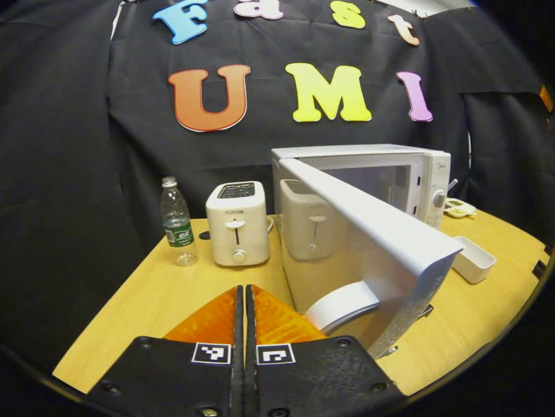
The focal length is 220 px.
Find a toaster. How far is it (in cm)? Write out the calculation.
Location: (236, 200)
Edge pixels: (210, 228), (267, 220)
Span in the image = √((267 - 210)² + (228 - 220)²) = 58 px
Physical span ≈ 11.2 cm
Depth = focal length × physical span / span in the image = 220 × 11.2 / 58 = 42.5 cm
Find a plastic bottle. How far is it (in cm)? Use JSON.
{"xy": [175, 209], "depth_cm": 41.6}
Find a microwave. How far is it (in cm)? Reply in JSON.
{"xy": [366, 250], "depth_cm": 10.2}
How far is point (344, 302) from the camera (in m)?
0.096
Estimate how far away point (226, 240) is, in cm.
41.8
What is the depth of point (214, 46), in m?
0.681
